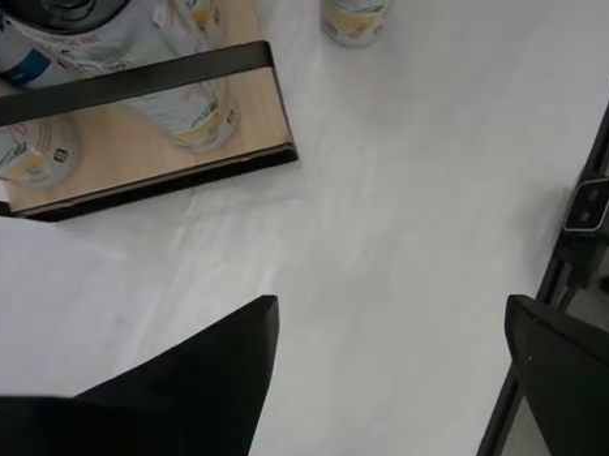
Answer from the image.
In the plane perpendicular to the gripper's axis, the tool must move to align with the can located at (25, 151) by 20.2 cm to the left and 1.9 cm up.
Moving straight along its axis, the tool tip reaches the level of the can located at (25, 151) after 15.2 cm.
